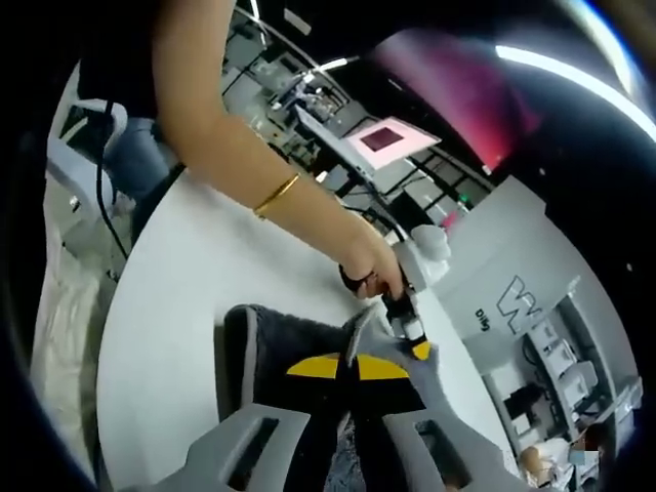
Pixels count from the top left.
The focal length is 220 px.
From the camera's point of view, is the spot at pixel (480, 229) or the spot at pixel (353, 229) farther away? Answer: spot at pixel (480, 229)
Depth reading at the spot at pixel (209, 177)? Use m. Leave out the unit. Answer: 0.174
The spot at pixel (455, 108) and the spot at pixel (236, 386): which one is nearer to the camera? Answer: spot at pixel (236, 386)
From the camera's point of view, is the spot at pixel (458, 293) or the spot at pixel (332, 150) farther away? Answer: spot at pixel (458, 293)
